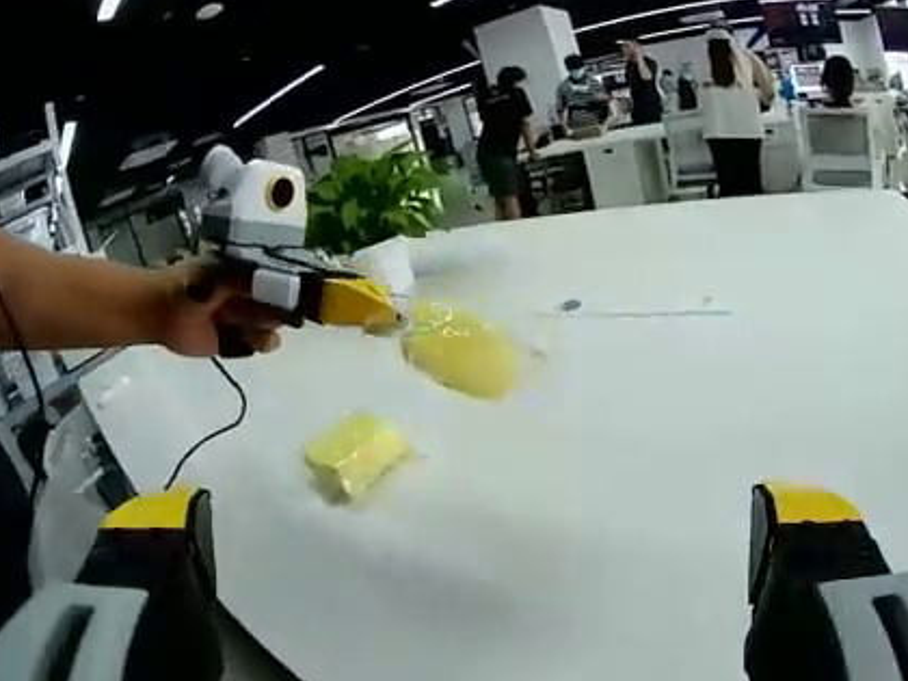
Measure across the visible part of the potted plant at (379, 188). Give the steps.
Physical size ≈ 23.8 cm
Endpoints: (353, 258), (394, 151)
Size in the image = √((394 − 353)² + (258 − 151)²) = 115 px
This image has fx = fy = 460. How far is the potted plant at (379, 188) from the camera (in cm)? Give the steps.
Distance from the camera = focal length × physical size ÷ size in the image = 460 × 23.8 ÷ 115 = 95.2 cm
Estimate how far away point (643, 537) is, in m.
0.284
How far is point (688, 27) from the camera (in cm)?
514.4
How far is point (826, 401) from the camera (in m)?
0.326
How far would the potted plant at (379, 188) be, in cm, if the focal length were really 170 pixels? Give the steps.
Distance from the camera = focal length × physical size ÷ size in the image = 170 × 23.8 ÷ 115 = 35.2 cm
